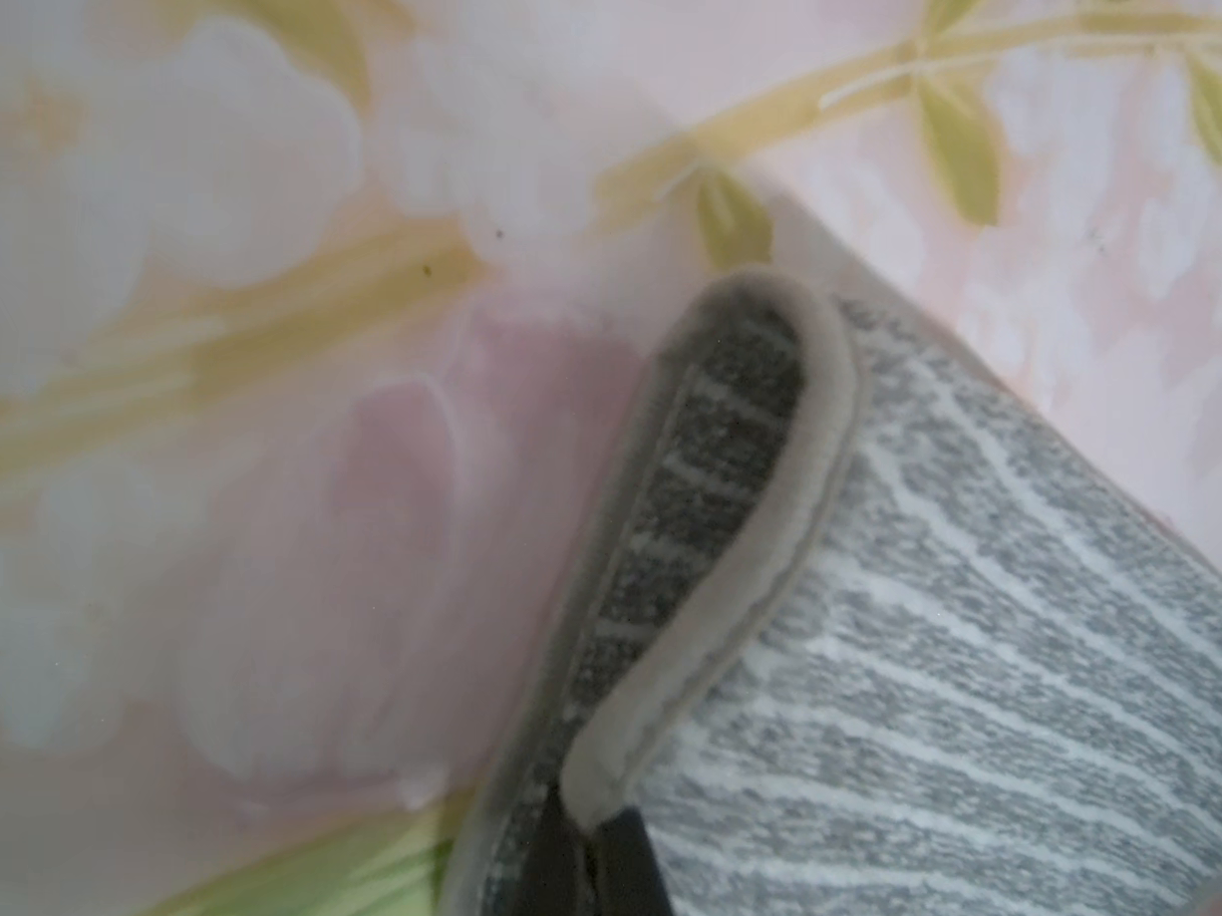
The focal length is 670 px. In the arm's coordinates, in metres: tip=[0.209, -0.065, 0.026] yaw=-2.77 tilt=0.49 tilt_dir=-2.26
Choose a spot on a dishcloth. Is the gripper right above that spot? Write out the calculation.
Dishcloth: pixel (941, 734)
Spot straight below the gripper: (559, 759)
Gap right in the picture ~ 0.071 m
Gap up in the picture ~ -0.010 m, after correcting for the viewing angle (in raw pixels, the point is above the landing spot)
Picture right, in the arm's axes = (cos(yaw), sin(yaw)) = (cos(-2.77), sin(-2.77)) = (-0.932, -0.363)
Picture up, in the arm's axes = (-sin(yaw), cos(yaw)) = (0.363, -0.932)
Move = gap right * picture right + gap up * picture up = 0.071 * (-0.932, -0.363) + (-0.010) * (0.363, -0.932) = (-0.070, -0.016) m
Goal = tip + move = (0.209, -0.065) + (-0.070, -0.016) = (0.139, -0.081) m
Length of the move = sqrt((-0.070)**2 + (-0.016)**2) = 0.072 m
Lined up (within 0.02 m)? 0.072 >= 0.02, so no
